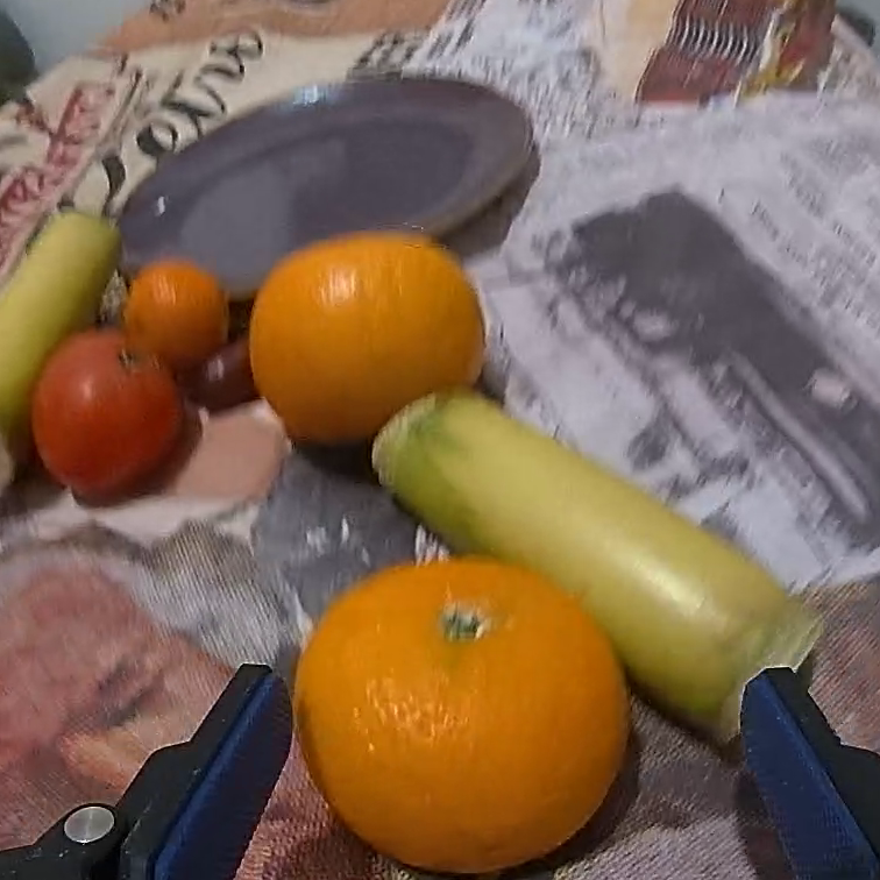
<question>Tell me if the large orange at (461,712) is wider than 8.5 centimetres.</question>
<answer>no</answer>
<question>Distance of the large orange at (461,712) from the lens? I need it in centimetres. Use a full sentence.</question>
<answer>The z-distance from the camera to the large orange at (461,712) is 11.2 centimetres.</answer>
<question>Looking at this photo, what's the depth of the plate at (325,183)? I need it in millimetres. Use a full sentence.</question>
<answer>Along the camera's viewing axis, the plate at (325,183) is 297 millimetres out.</answer>
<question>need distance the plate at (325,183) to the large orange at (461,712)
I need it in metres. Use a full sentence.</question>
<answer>The plate at (325,183) and the large orange at (461,712) sit about 0.267 metres from each other.</answer>
